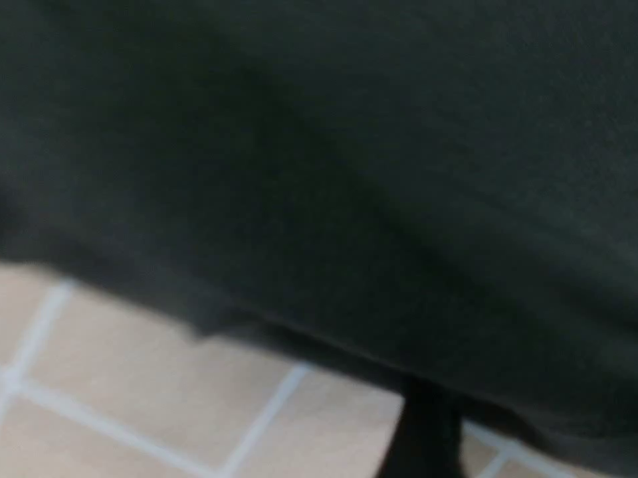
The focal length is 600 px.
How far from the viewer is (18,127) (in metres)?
0.108

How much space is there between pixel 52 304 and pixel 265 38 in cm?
6.6

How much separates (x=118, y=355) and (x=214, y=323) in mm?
21

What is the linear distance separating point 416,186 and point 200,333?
51 millimetres

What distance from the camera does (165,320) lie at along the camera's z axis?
121 millimetres

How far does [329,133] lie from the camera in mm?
109

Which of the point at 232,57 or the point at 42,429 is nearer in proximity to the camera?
the point at 232,57

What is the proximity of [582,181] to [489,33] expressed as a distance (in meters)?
0.032

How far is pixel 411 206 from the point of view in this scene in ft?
0.368

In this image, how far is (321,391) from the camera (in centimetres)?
12.4

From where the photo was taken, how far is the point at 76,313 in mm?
122

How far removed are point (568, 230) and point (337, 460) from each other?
68 millimetres

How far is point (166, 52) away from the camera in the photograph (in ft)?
0.344

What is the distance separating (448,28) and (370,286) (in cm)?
4.8

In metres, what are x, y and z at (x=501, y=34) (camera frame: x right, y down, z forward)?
(0.030, -0.034, 0.099)

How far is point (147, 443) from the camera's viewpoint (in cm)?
13.1

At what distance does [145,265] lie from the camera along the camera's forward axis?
0.116 meters

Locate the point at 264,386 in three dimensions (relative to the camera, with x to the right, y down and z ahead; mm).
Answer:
(-11, 30, 124)

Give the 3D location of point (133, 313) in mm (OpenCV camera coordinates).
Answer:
(-36, 15, 121)

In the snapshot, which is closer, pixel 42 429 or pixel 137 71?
pixel 137 71
